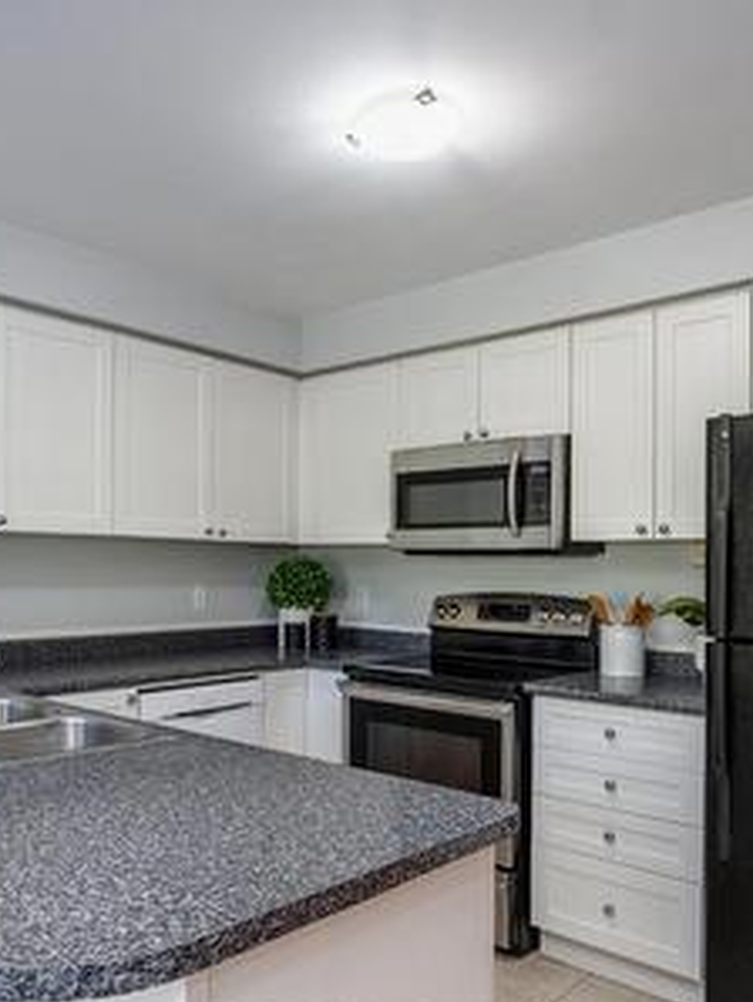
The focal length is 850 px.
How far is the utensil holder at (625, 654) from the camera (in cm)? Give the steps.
Edge pixels: (622, 624), (622, 679)
Actual size ≈ 18.9 cm
Apparent size = 679 − 624 = 55 px
Distance = focal length × actual size ÷ apparent size = 850 × 18.9 ÷ 55 = 292.1 cm
